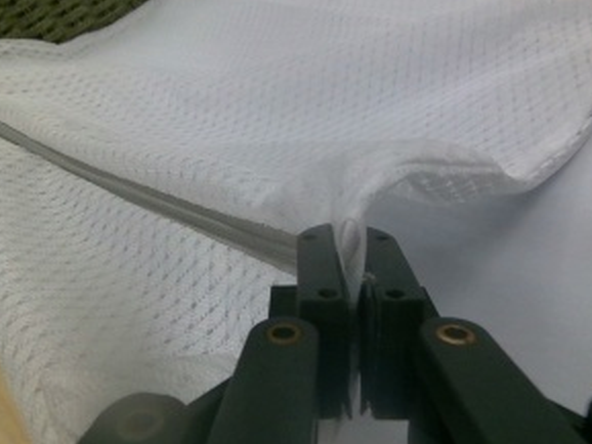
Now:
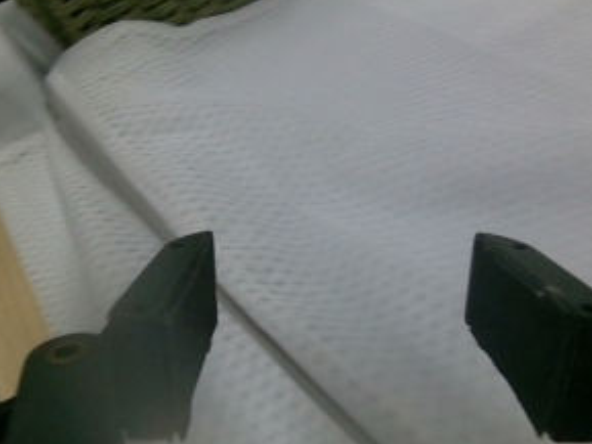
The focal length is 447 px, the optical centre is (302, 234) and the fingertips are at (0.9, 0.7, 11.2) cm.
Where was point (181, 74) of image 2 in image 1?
[55, 64]
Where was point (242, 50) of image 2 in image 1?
[117, 51]
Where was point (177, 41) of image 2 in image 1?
[57, 53]
